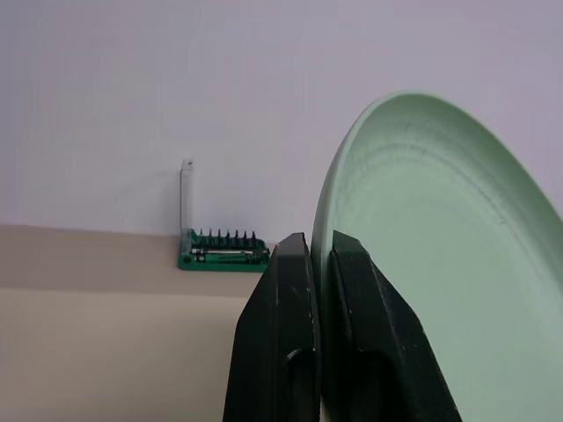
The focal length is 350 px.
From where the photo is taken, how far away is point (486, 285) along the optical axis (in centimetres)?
17.9

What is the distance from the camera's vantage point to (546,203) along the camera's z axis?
20.4 centimetres

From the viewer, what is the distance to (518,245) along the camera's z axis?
0.660 ft

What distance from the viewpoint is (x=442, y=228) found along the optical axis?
0.559 feet

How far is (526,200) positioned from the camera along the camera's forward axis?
0.20 meters

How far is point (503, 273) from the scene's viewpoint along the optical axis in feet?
0.62

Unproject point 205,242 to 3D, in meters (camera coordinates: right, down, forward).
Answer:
(-0.131, 0.054, 0.608)

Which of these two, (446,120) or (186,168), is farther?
(186,168)

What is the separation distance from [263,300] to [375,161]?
0.10 meters

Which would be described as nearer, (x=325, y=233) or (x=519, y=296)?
(x=325, y=233)

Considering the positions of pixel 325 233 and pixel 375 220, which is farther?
pixel 375 220

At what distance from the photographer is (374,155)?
5.80 inches

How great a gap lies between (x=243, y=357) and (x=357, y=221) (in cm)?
8.4

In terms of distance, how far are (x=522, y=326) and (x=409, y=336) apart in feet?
0.54

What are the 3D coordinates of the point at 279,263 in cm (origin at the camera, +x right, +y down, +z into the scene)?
(0.0, 1.1, 7.5)

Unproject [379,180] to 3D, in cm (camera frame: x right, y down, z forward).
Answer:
(4.2, -1.3, 14.8)

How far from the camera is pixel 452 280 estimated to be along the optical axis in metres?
0.16

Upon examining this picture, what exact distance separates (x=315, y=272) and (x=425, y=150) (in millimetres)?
119

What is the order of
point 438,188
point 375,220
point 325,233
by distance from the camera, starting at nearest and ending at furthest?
point 325,233, point 375,220, point 438,188

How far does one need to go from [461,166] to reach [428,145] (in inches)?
1.15

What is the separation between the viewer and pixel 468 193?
0.19m

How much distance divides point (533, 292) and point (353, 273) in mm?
182

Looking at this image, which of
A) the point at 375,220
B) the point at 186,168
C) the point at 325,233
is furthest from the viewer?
the point at 186,168
